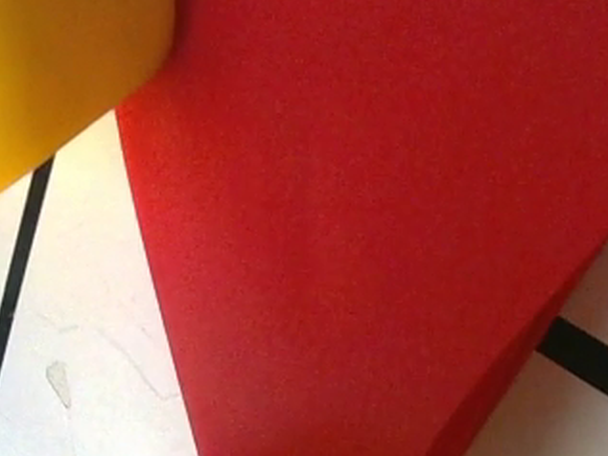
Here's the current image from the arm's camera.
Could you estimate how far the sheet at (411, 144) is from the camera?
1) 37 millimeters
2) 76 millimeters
2
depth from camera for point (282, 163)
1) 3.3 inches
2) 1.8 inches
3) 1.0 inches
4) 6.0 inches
1
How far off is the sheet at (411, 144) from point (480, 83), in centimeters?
0.9 centimeters
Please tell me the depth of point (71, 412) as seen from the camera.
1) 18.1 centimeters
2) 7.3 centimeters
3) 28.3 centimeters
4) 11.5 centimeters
4
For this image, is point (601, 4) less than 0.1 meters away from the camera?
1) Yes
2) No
1
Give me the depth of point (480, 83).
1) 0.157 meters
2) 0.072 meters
2
